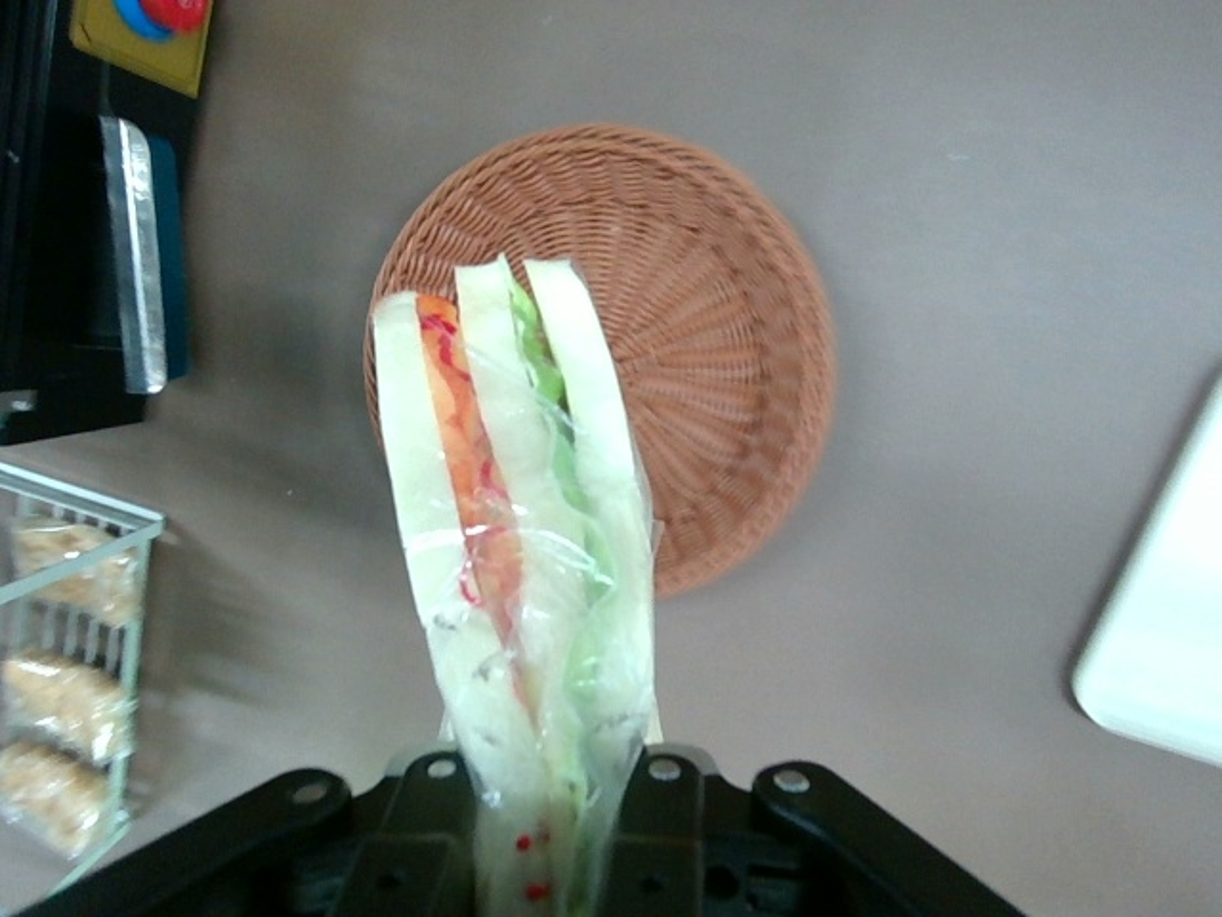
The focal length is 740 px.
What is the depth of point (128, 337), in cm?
43.7
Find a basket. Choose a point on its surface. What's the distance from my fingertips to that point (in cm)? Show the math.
Where the fingertips would meet: pixel (561, 706), depth: about 16.3 cm
Basket: pixel (707, 287), depth: about 46.7 cm
Ahead = object depth - fingertip depth = 46.7 - 16.3 = 30.4 cm
Right of the fingertips: about 7.0 cm
Down from the fingertips: about -16.6 cm
Distance = sqrt(ahead^2 + right^2 + down^2) = sqrt(30.4^2 + 7.0^2 + (-16.6)^2) = 35.3 cm
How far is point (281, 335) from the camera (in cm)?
53.7
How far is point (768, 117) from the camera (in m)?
0.453
